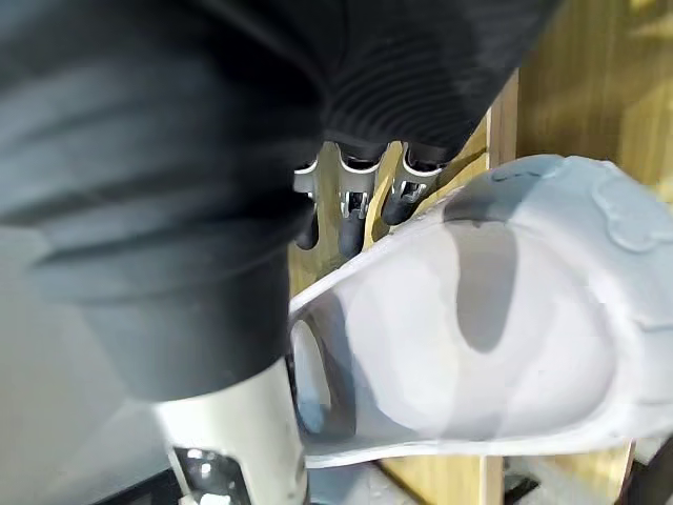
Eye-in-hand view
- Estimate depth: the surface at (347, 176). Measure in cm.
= 12.2
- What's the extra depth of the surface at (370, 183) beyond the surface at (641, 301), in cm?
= 5.5
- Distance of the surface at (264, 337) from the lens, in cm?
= 5.4
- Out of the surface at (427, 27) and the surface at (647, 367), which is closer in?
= surface at (427, 27)
